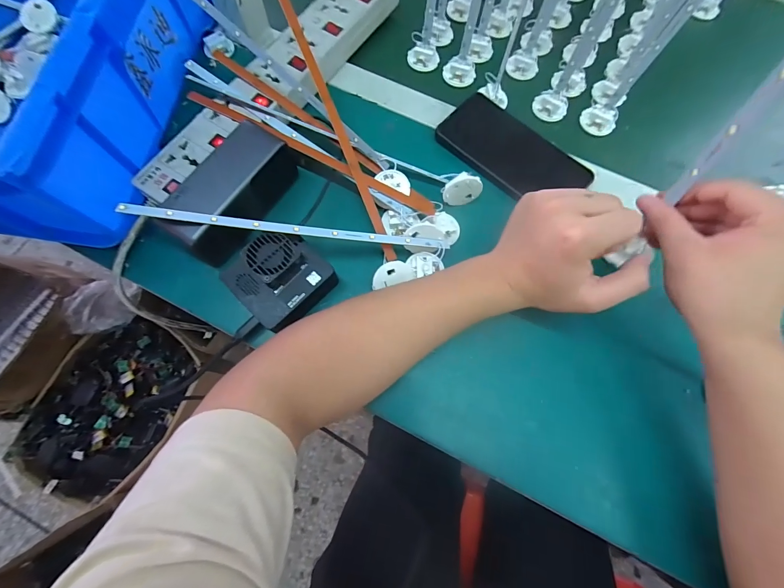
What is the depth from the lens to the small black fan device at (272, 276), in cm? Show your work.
Edges: (247, 310), (313, 250)
Physical span across the line of sight ≈ 8.0 cm
Span in pixels = sqrt((313 - 247)^2 + (310 - 250)^2) = 89 px
Focal length ≈ 330 px
Distance from the camera = focal length * physical span / span in pixels = 330 * 8.0 / 89 = 29.7 cm
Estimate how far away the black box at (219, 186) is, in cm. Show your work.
Edges: (281, 140), (183, 244)
Physical span across the line of sight ≈ 13.5 cm
Span in pixels = sqrt((281 - 183)^2 + (244 - 140)^2) = 143 px
Distance from the camera = focal length * physical span / span in pixels = 330 * 13.5 / 143 = 31.2 cm
